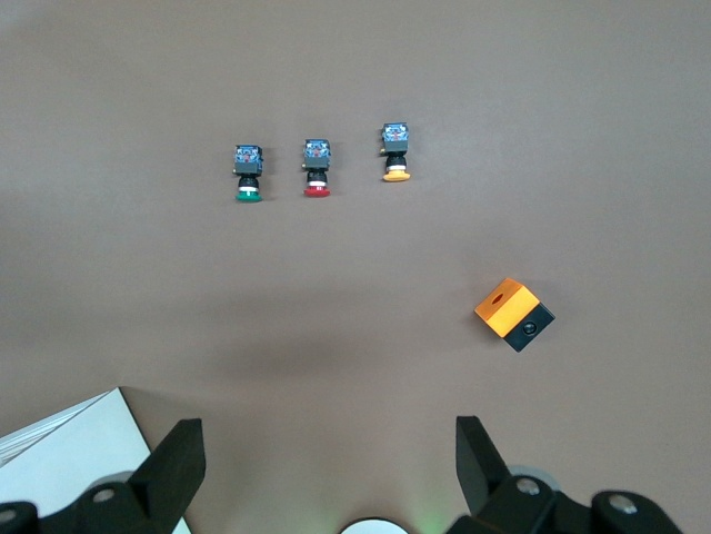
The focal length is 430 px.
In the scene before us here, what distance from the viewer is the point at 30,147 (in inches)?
25.74

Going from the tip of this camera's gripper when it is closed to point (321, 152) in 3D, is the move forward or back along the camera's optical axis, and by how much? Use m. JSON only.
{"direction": "forward", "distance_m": 0.452}

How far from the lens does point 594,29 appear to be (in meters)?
0.61

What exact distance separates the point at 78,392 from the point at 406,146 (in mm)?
657

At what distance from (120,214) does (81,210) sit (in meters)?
0.06

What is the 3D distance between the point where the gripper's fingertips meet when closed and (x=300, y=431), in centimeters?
58.1

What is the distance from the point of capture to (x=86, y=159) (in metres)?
0.65

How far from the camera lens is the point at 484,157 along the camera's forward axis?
63.6cm

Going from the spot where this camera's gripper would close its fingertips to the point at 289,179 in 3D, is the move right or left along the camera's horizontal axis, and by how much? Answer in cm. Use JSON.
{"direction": "left", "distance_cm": 9.3}

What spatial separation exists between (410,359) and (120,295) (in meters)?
0.47

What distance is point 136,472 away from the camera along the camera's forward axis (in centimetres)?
11.7

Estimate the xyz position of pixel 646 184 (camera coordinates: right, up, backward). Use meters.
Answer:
(0.428, 0.125, -0.633)

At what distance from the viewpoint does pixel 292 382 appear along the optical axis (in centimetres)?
69.0

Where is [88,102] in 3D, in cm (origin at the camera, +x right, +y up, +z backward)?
(-40.7, 25.0, -64.3)

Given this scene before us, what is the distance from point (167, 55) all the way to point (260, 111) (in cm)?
16.0

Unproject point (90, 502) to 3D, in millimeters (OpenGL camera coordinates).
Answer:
(-64, -56, -102)

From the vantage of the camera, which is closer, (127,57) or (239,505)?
(127,57)

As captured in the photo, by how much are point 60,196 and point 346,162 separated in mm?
448

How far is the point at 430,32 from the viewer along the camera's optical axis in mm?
615

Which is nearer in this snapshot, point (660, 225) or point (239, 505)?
point (660, 225)

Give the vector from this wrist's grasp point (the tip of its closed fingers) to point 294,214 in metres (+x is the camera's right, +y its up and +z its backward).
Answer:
(-0.085, 0.143, -0.492)

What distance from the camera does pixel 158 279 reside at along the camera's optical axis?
0.68 meters

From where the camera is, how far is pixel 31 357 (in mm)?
697

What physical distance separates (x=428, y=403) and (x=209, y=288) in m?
0.39
